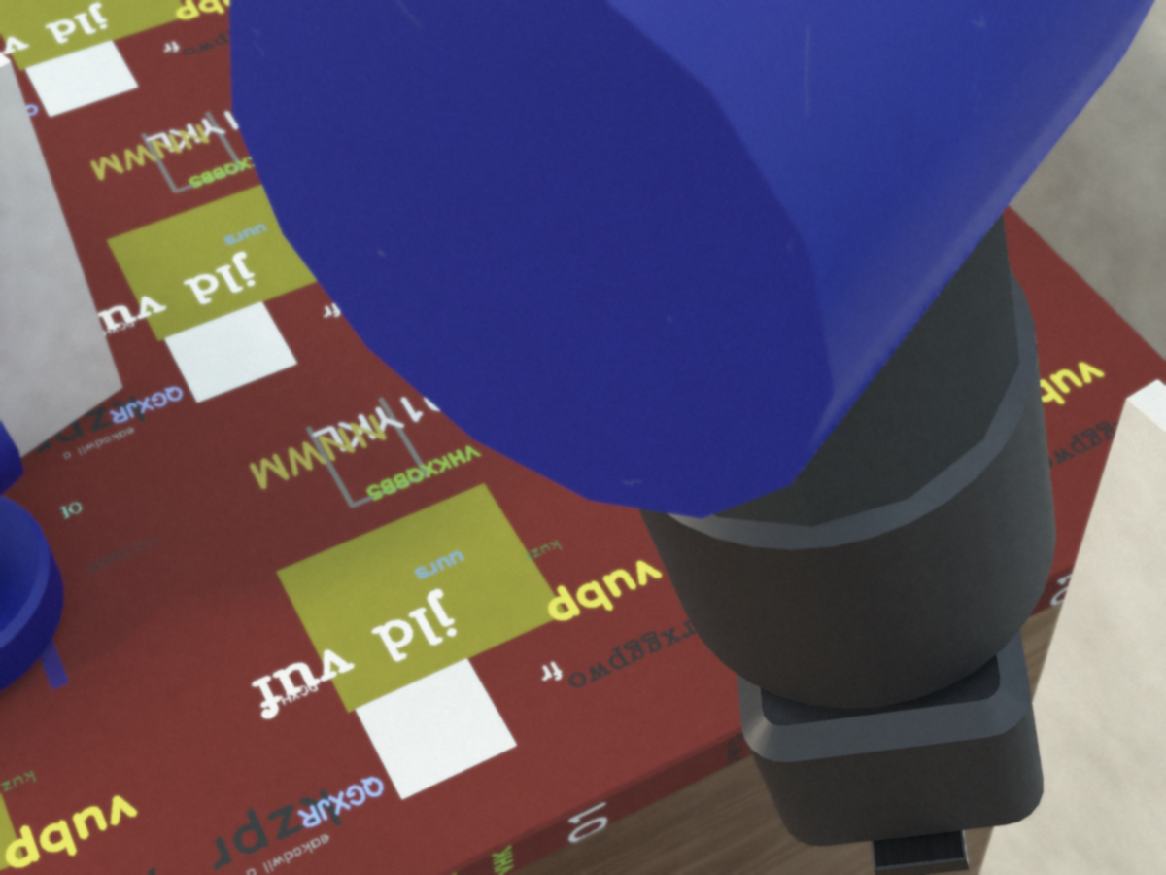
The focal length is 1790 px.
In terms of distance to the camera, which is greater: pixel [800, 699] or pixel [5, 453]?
Pixel [5, 453] is the farther one.

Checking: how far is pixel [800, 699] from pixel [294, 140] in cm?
14.7 cm or so.

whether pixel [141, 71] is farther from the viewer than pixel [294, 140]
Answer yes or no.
yes

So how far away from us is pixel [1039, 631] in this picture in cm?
Approximately 167.0 cm.

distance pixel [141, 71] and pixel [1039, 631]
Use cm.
They're about 97.6 cm apart.

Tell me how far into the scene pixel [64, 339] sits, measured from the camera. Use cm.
Its depth is about 91.5 cm.

